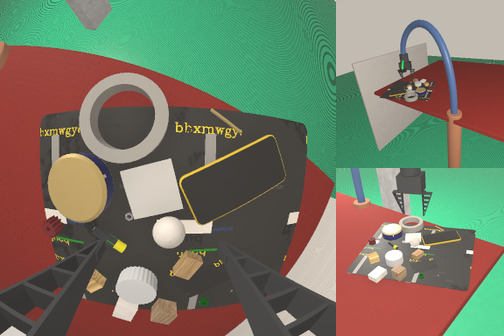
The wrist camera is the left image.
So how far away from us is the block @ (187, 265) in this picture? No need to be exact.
Looks like 20 cm.
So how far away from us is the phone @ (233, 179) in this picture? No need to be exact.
Looks like 20 cm.
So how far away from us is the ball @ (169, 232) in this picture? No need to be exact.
Looks like 17 cm.
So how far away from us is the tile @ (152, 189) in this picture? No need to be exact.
Looks like 20 cm.
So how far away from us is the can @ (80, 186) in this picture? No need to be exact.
Looks like 17 cm.
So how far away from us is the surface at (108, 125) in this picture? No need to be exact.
Looks like 20 cm.
